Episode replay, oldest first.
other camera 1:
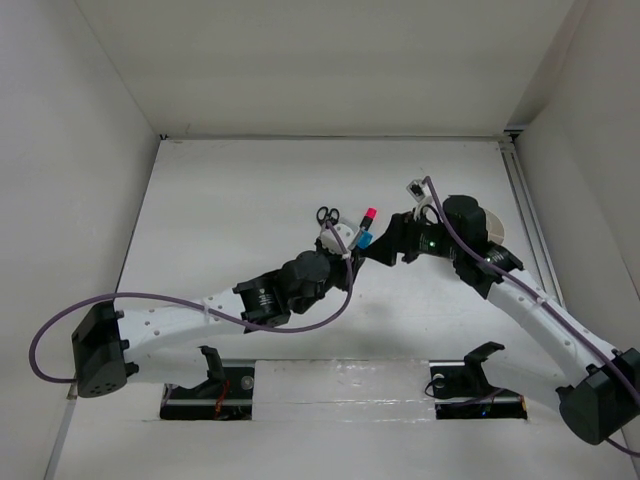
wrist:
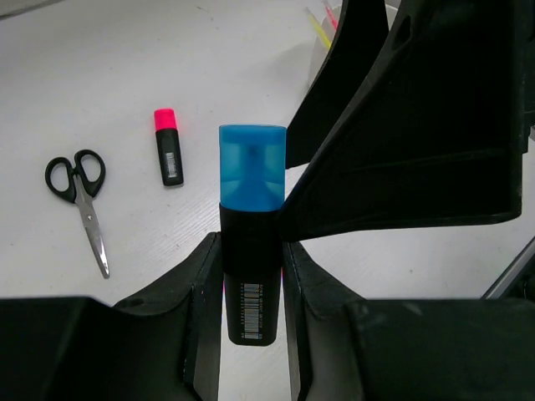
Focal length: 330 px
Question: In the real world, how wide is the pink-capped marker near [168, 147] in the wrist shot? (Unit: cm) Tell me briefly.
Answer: The pink-capped marker near [168, 147] in the wrist shot: about 2.6 cm.

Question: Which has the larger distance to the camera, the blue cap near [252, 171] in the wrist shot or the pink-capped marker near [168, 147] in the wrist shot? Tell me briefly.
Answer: The pink-capped marker, by depth.

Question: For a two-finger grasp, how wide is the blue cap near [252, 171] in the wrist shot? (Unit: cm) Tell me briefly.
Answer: Looks like 2.5 cm.

